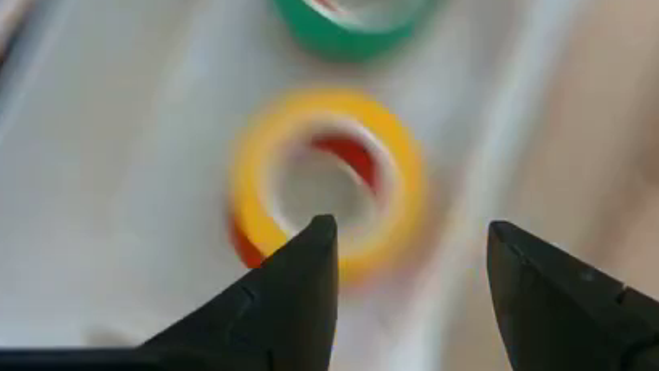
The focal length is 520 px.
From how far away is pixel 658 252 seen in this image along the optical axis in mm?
235

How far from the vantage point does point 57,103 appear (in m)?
0.234

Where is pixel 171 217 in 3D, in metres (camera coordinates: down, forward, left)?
(0.014, 0.235, 0.069)

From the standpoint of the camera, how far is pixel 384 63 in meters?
0.235

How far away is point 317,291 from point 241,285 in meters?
0.012

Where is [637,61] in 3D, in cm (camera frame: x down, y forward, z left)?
(-6.0, 23.9, -15.0)

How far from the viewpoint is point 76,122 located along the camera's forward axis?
0.235m

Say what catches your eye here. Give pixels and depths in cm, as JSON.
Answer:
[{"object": "white tray", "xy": [42, 196], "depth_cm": 23.4}, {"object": "yellow tape roll", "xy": [327, 187], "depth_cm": 23.3}]

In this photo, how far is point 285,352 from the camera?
6.7 cm

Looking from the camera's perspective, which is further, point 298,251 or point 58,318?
point 58,318

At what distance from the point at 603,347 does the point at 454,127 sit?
0.181 meters

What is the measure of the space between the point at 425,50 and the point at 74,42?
15.8 centimetres

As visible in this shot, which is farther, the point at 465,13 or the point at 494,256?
the point at 465,13

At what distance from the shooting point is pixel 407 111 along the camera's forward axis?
0.773 ft

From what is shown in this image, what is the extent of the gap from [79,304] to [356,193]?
5.07 inches

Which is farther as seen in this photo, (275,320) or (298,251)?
(298,251)

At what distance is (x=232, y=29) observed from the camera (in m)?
0.239

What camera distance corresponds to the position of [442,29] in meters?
0.237
